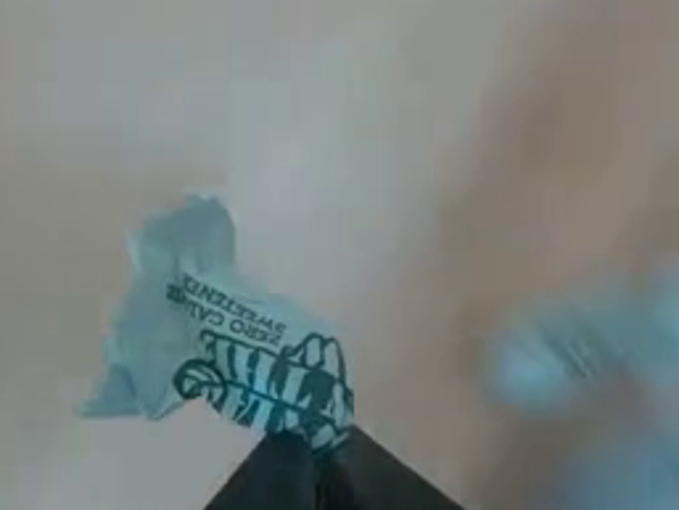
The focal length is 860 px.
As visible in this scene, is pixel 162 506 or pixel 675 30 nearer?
pixel 162 506

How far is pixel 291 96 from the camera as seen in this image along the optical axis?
16.6 centimetres

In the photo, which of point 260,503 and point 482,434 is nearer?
point 260,503

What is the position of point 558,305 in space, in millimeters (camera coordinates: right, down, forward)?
(49, 12, 201)

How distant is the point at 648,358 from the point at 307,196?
99 millimetres

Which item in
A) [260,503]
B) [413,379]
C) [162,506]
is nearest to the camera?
[260,503]

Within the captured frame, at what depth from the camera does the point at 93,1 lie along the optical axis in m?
0.146

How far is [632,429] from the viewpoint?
0.717 feet

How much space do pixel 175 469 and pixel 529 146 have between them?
10.1 cm

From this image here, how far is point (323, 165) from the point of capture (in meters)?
0.171

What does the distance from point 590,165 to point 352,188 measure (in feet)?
0.194

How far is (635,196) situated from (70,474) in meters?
0.140

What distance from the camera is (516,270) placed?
0.195m

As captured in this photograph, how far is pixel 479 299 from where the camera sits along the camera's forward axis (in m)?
0.192

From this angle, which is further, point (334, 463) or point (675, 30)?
point (675, 30)

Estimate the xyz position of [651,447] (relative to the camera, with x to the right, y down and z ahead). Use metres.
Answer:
(0.077, 0.048, 0.222)

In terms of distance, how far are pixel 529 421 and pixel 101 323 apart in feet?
0.340

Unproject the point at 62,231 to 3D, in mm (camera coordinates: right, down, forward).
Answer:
(-50, -4, 149)

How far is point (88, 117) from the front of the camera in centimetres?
14.9

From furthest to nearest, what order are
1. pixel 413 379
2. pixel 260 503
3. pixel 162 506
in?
pixel 413 379 > pixel 162 506 > pixel 260 503

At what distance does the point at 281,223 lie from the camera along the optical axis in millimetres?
168

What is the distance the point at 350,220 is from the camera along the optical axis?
175mm

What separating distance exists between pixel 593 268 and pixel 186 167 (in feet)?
0.328
